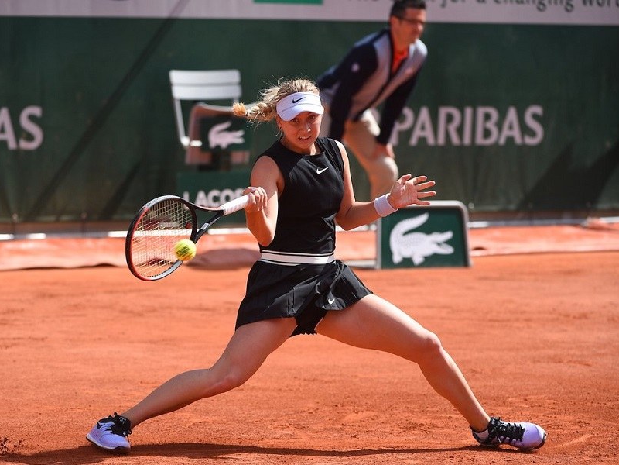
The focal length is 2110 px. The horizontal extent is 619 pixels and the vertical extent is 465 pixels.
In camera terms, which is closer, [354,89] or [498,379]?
[498,379]

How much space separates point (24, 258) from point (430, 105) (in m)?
5.87

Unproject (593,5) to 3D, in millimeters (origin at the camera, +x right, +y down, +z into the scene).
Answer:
(3156, -2528, 23537)

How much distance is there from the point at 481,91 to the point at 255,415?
46.1 ft

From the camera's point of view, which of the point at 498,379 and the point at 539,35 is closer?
the point at 498,379

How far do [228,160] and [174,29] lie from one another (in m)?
1.50

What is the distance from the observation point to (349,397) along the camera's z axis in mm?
10073

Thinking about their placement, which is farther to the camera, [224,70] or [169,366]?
[224,70]

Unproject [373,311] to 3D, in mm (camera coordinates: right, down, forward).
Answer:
(242, 300, 7995)

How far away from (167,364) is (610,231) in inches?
462

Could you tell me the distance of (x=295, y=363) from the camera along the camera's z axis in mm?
11547

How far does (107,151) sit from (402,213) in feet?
14.0

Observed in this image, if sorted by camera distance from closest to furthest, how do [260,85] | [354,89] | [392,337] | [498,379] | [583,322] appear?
[392,337]
[498,379]
[583,322]
[354,89]
[260,85]

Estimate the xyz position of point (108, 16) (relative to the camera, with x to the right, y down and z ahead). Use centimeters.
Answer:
(-195, -209, 2046)

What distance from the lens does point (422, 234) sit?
1768cm

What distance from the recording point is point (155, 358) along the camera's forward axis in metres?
11.7

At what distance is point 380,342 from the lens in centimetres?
802

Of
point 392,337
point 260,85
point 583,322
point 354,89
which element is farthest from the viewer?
point 260,85

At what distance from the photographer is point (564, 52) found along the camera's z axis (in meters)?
23.6

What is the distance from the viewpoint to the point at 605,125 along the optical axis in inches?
943

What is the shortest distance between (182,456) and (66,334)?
4975mm

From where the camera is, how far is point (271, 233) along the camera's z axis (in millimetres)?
7761

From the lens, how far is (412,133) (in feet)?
73.9
